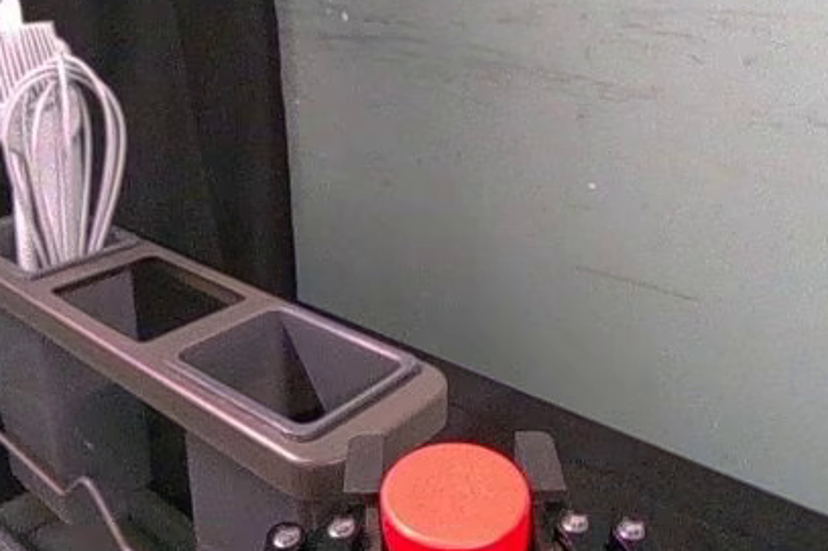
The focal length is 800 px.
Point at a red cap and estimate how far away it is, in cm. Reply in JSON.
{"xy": [452, 501], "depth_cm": 13.8}
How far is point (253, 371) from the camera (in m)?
0.275
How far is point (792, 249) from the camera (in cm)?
67.3
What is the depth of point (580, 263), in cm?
80.7
